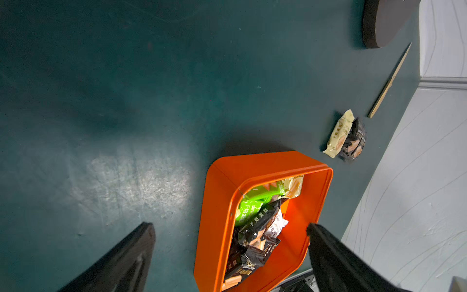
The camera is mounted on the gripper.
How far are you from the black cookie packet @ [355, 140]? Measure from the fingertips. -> 36.8cm
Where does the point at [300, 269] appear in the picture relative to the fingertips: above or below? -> below
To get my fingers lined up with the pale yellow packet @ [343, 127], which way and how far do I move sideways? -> right 21.4cm
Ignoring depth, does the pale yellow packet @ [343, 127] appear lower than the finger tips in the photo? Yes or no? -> no
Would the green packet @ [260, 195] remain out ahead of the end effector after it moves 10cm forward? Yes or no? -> no
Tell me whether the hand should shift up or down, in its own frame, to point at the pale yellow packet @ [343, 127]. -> down
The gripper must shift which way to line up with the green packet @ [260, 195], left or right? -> right
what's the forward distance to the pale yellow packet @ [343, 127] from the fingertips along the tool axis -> 22.8cm
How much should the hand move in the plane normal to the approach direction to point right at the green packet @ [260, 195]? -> right 3.3cm and down 4.5cm
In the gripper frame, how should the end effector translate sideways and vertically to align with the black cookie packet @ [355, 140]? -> right 26.5cm and down 6.6cm
